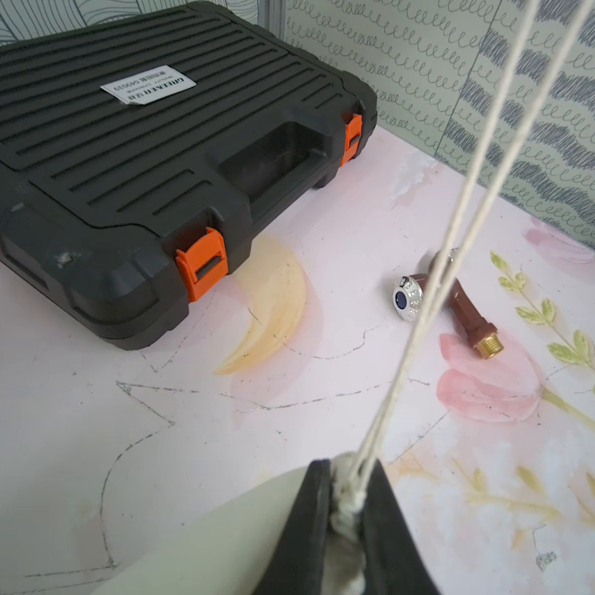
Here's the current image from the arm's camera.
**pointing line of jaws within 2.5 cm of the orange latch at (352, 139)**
no

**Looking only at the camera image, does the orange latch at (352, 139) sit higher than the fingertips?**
yes

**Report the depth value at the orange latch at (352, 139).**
approximately 37.3 cm

